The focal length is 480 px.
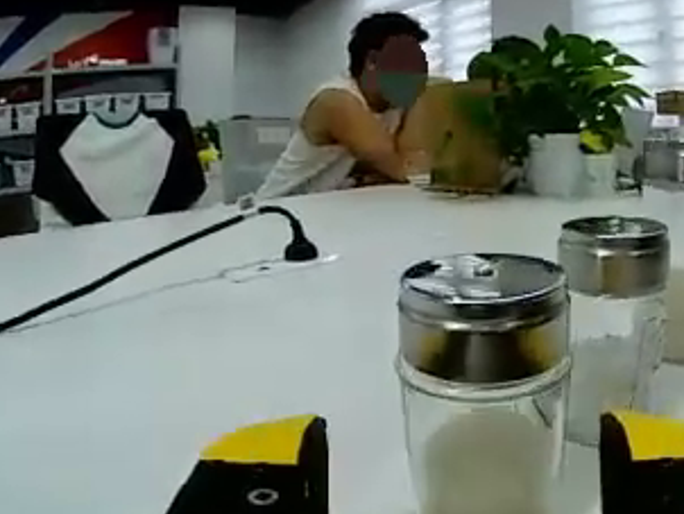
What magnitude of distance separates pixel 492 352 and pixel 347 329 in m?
0.229

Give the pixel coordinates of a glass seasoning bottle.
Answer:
(483,410)

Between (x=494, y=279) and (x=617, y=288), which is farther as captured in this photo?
(x=617, y=288)

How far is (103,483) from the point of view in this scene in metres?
0.169

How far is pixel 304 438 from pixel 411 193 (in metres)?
0.976

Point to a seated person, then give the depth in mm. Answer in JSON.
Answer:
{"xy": [363, 125], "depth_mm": 1275}

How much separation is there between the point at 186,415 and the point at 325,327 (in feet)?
0.423

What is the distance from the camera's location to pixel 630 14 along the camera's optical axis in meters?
1.949

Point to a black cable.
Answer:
[69,295]

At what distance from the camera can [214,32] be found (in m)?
4.637

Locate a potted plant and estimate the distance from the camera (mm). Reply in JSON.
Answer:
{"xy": [556, 100], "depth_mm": 811}

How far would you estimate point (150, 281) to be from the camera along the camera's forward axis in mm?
473

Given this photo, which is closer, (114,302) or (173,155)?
(114,302)

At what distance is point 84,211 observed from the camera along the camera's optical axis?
3.379 ft

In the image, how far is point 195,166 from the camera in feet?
3.999

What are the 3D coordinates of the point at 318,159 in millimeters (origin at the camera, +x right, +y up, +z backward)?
(-75, 282, -1387)

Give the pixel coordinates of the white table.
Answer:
[69, 420]

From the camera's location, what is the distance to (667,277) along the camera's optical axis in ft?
0.474

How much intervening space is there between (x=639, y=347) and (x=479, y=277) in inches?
3.26

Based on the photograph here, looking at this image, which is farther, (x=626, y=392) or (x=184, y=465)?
(x=184, y=465)

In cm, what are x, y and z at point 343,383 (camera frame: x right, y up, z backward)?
(-0.1, -6.7, -24.8)

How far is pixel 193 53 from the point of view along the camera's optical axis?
454.6cm
